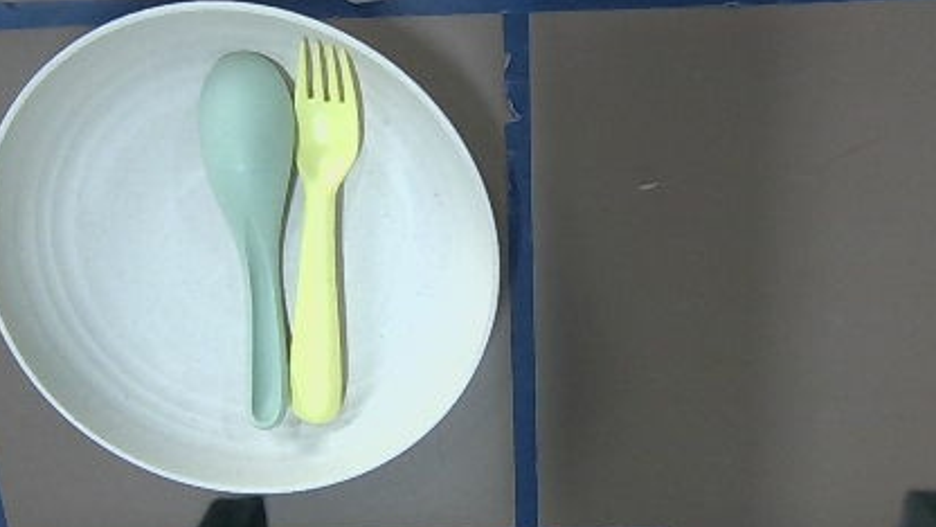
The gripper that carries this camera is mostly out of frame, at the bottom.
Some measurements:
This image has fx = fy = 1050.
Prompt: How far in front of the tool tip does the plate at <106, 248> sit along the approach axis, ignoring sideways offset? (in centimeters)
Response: 26.5

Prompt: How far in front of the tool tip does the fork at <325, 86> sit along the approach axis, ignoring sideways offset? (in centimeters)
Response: 24.4

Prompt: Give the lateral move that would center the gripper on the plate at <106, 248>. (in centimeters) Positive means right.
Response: -17.9

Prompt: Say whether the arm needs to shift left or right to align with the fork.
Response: left

